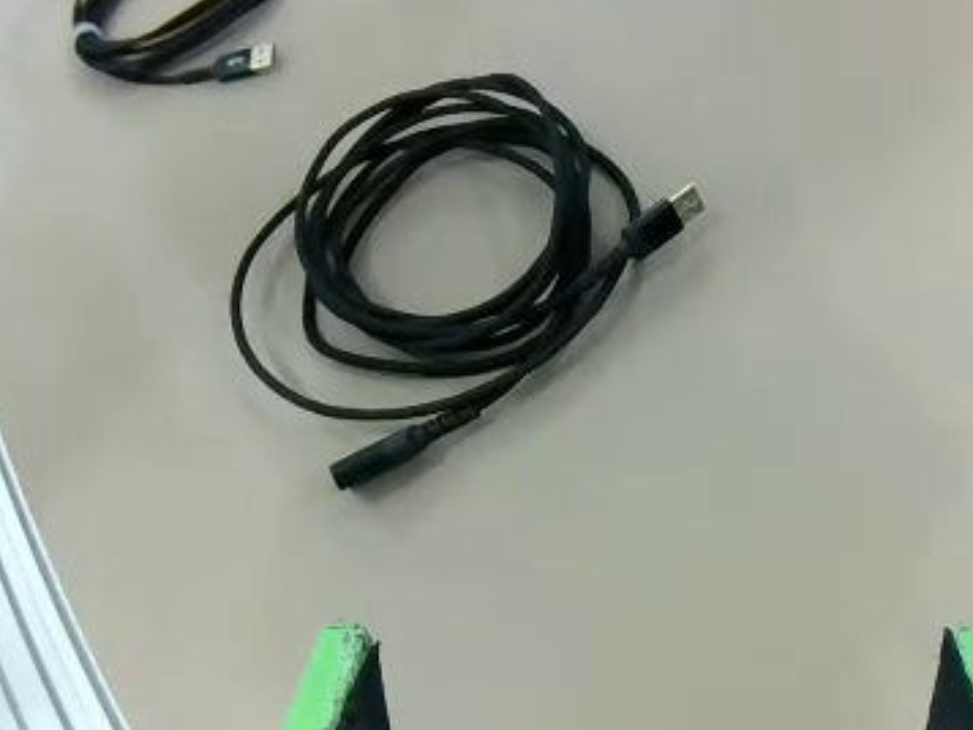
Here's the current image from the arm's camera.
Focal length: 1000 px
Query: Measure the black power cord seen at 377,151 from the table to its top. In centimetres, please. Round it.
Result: 3 centimetres
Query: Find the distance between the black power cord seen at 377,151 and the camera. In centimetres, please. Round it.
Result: 40 centimetres
